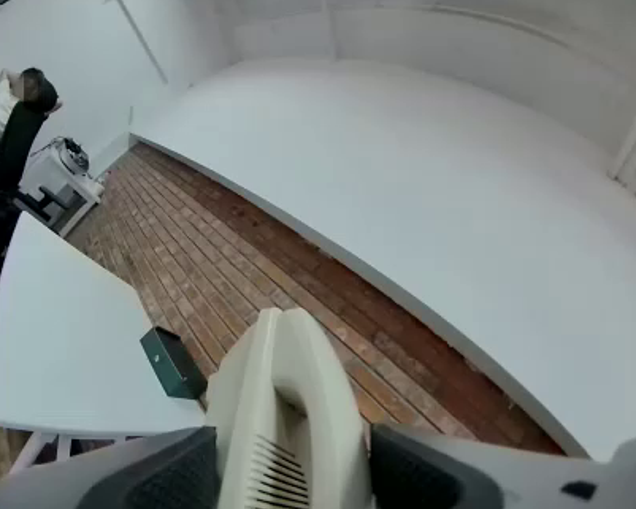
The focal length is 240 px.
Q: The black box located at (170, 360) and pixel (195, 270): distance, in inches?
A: 18.6
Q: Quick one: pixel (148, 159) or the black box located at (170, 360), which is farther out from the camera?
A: pixel (148, 159)
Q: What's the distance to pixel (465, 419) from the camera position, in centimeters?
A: 51.4
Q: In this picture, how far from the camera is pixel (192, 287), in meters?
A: 0.920
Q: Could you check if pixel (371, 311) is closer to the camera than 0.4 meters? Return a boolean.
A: False
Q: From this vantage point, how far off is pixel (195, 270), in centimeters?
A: 97.5
